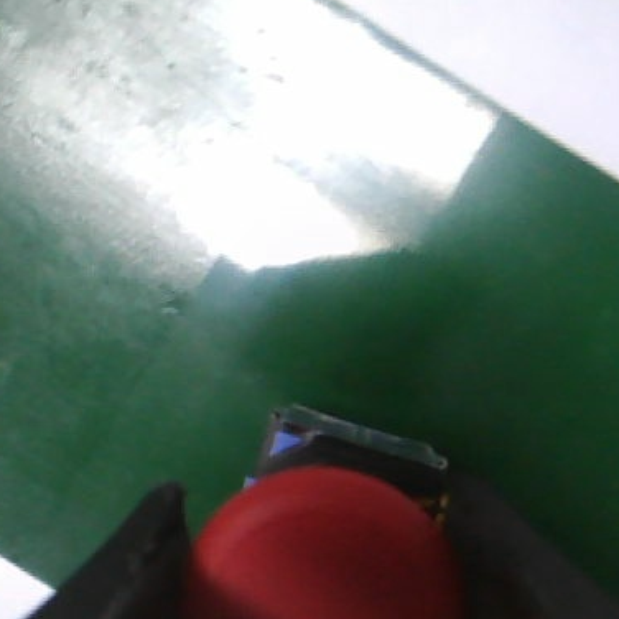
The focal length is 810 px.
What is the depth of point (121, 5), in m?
0.182
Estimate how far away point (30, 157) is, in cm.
18.5
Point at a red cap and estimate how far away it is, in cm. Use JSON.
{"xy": [323, 598], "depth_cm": 9.0}
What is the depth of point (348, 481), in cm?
9.5
